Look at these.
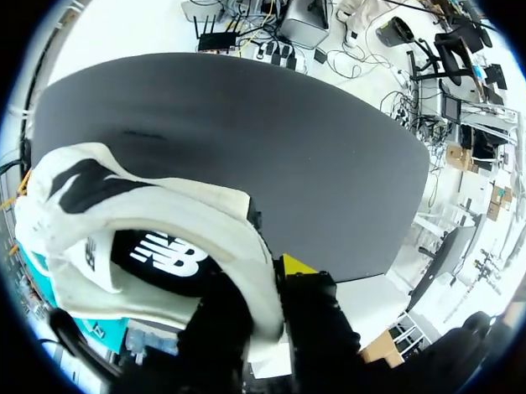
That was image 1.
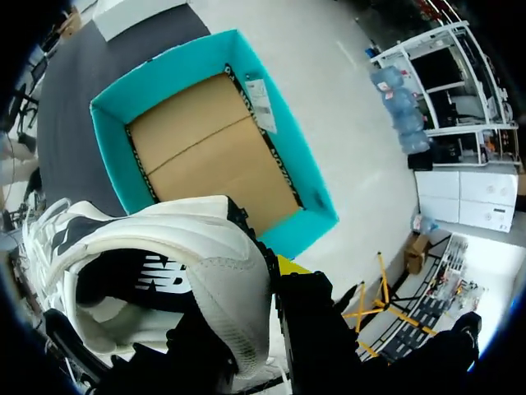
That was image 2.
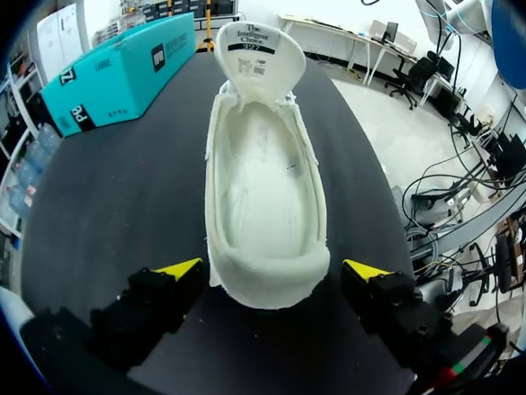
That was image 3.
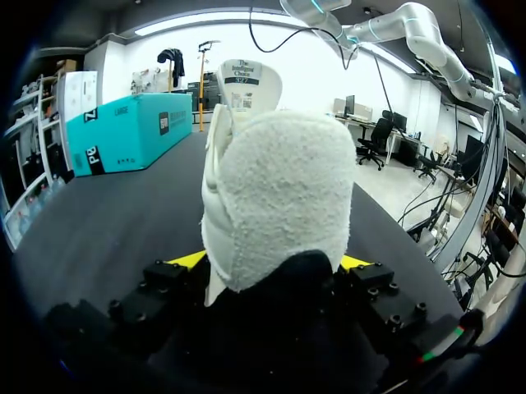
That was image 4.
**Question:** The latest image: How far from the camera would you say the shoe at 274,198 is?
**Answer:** 5.6 cm

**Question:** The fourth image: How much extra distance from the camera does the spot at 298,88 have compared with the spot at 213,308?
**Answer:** 264.4 cm

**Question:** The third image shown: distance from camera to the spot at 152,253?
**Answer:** 16.8 cm

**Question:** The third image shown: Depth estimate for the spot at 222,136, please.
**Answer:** 13.6 cm

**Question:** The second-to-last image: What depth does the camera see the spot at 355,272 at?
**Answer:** 8.3 cm

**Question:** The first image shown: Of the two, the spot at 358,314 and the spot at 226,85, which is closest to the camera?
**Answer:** the spot at 226,85

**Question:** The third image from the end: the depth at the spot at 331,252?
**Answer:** 145.3 cm

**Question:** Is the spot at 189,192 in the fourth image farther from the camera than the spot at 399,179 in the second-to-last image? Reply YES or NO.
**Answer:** NO

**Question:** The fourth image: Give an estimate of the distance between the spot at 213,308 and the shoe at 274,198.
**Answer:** 9.0 cm

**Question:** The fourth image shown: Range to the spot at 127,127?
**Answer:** 23.6 cm

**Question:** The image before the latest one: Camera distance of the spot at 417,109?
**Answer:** 212.9 cm

